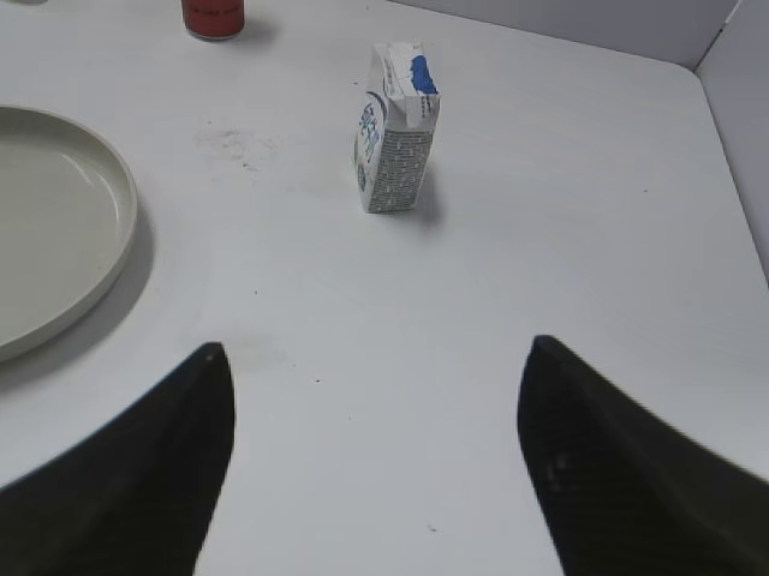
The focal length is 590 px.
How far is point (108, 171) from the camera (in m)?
0.419
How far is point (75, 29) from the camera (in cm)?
55.7
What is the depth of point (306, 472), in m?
0.324
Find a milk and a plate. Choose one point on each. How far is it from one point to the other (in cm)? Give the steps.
Milk: at (395, 133), depth ≈ 38.6 cm
Plate: at (72, 204), depth ≈ 40.8 cm
Gap in the image plane ≈ 22.6 cm
Depth gap = 40.8 - 38.6 = 2.2 cm
Distance = √(gap in the image plane² + depth gap²) = √(22.6² + 2.2²) = 22.7 cm
